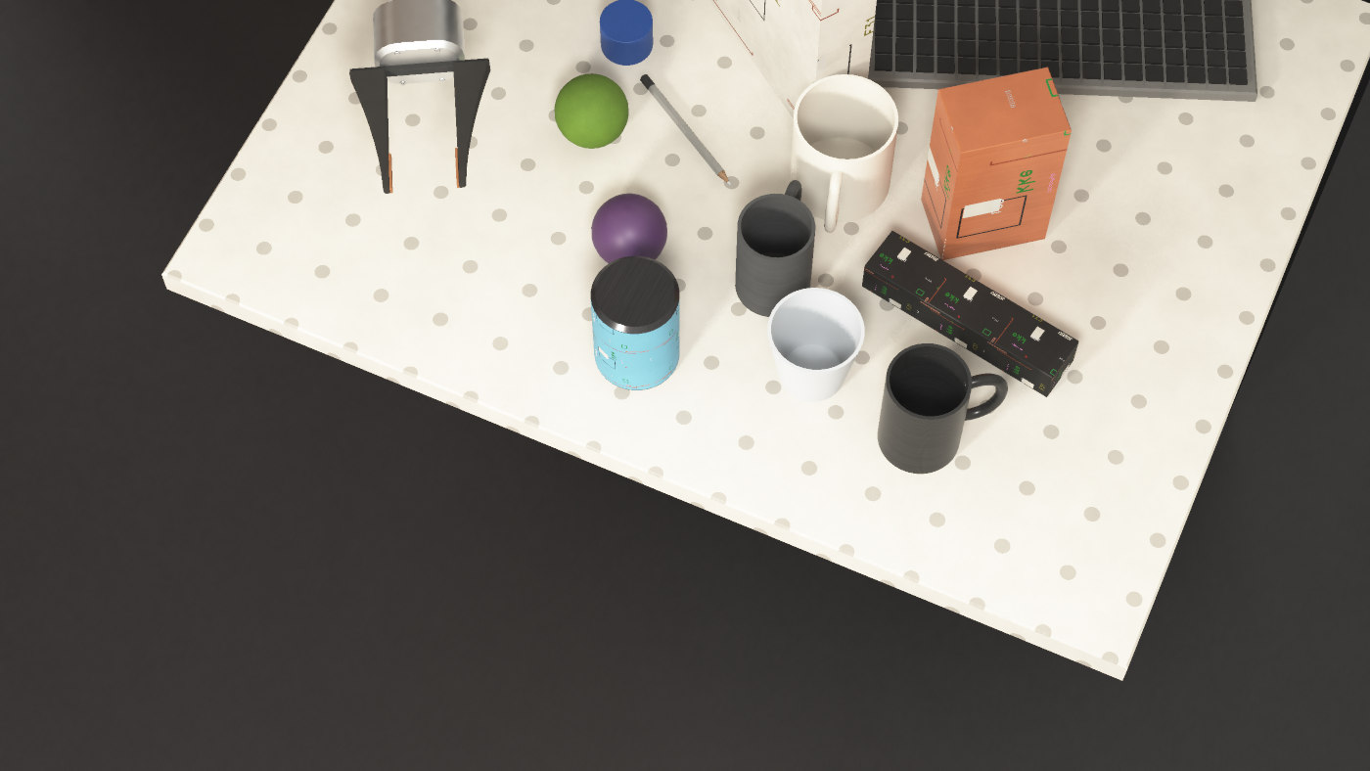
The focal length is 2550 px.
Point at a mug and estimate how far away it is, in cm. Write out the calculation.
Position in the image: (844, 133)
Edges: (838, 221), (849, 74)
Apparent size = √((849 - 838)² + (221 - 74)²) = 147 px
Actual size ≈ 12.9 cm
Depth = focal length · actual size / apparent size = 2550 · 12.9 / 147 = 223.8 cm
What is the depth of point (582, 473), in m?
3.21
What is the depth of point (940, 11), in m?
2.36
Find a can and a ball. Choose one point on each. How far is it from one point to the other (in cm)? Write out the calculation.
Can: pixel (636, 322), depth ≈ 210.1 cm
Ball: pixel (591, 111), depth ≈ 225.5 cm
Gap in the image plane ≈ 19.5 cm
Depth gap = 225.5 - 210.1 = 15.4 cm
Total distance = √(gap in the image plane² + depth gap²) = √(19.5² + 15.4²) = 24.8 cm
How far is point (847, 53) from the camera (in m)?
2.21
